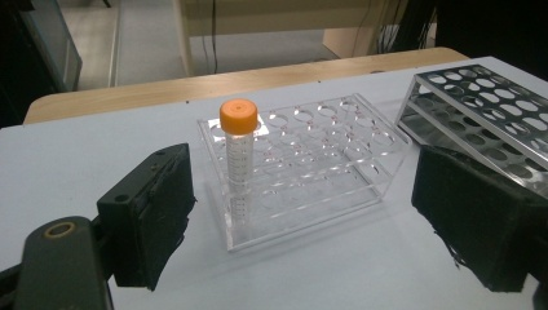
<question>What distance is there between the surface at (63, 186) and the surface at (38, 27)? Report lengths in centimeters. Leave out the unit.</question>
<answer>128.8</answer>
<question>Which one's further back, the surface at (38, 27) or the surface at (193, 226)?</question>
<answer>surface at (38, 27)</answer>
<question>Checking: how far is the surface at (203, 177) from my camera right now? Report lengths in centimeters. Leave out the unit.</question>
<answer>27.5</answer>
<question>How much farther from the camera is the surface at (415, 14) than the surface at (45, 122)? Report lengths in centimeters. Leave out the unit.</question>
<answer>101.0</answer>
<question>For this image, determine the depth of the surface at (63, 186). Report lengths in centimeters. Leave out the unit.</question>
<answer>25.5</answer>
<question>What distance separates the surface at (261, 53) from the camera? Report lengths in centimeters. Leave out the unit.</question>
<answer>211.0</answer>
<question>How far do you reckon the surface at (193, 226) is from the surface at (45, 122)? Report lengths in centimeters. Leave out the unit.</question>
<answer>23.6</answer>
<question>If you stretched a string from the surface at (203, 177) straight to the surface at (415, 14), how long would it be? Report lengths in centimeters. Leave out the unit.</question>
<answer>146.7</answer>
